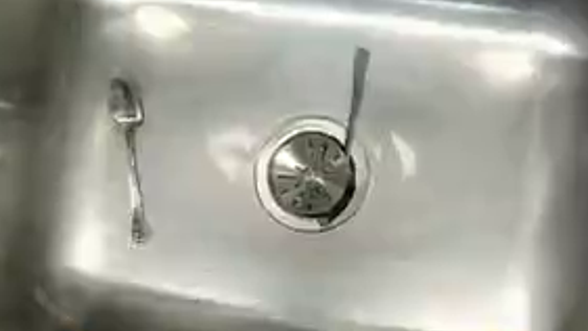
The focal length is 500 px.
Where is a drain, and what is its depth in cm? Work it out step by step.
Position in the image: (308, 179)
Endpoints: (274, 135), (347, 216)
Size in the image = sqrt((347 - 274)^2 + (216 - 135)^2) = 109 px
Real size ≈ 10.5 cm
Distance = focal length * real size / size in the image = 500 * 10.5 / 109 = 48.2 cm
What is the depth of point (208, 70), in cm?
48.3
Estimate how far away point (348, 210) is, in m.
0.480
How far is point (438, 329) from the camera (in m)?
0.470
